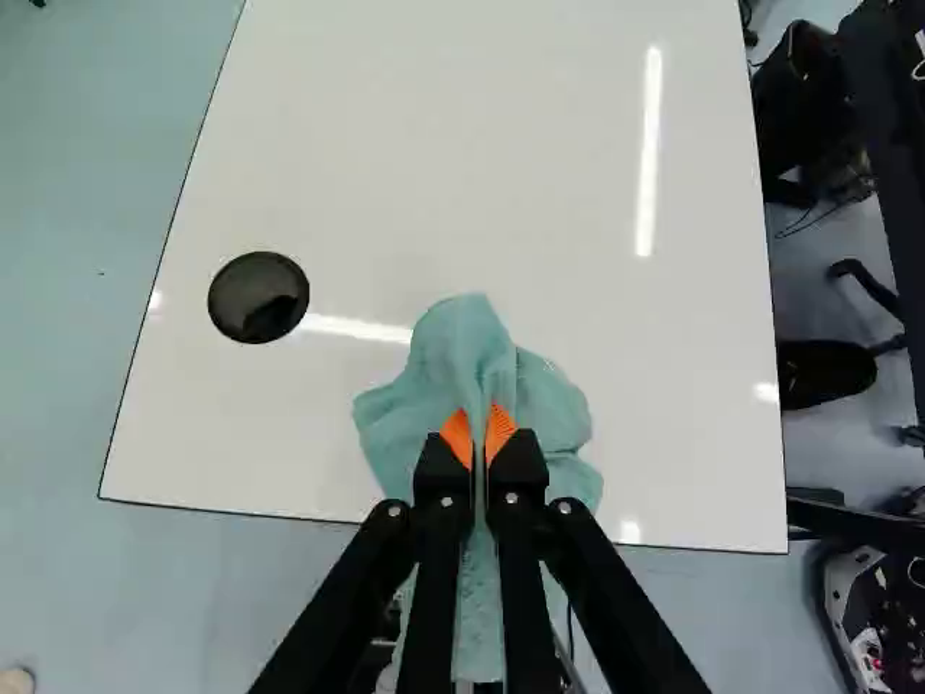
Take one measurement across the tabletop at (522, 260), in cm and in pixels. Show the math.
Actual span ~ 60.1 cm
Edge pixels: (169, 235), (767, 278)
Span in the image = sqrt((767 - 169)**2 + (278 - 235)**2) = 600 px
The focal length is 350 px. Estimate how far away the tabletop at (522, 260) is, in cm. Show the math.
Distance from the camera = focal length * actual span / span in the image = 350 * 60.1 / 600 = 35.1 cm
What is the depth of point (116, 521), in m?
0.875
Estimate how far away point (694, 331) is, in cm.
34.3
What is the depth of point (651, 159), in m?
0.375
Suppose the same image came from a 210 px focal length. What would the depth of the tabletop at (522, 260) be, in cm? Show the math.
Distance from the camera = focal length * actual span / span in the image = 210 * 60.1 / 600 = 21.0 cm
